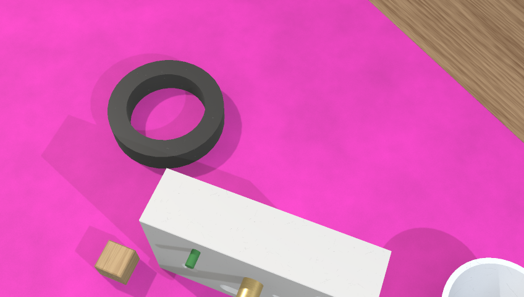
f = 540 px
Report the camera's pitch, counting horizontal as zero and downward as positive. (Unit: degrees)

~61 degrees.

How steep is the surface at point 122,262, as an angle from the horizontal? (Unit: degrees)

~0 degrees.

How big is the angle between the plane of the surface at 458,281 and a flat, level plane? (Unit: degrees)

~66 degrees.

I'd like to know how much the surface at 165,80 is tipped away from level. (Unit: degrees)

~90 degrees.

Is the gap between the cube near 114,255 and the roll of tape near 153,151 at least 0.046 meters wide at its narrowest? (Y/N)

Y.

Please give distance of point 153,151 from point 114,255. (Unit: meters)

~0.102 meters.

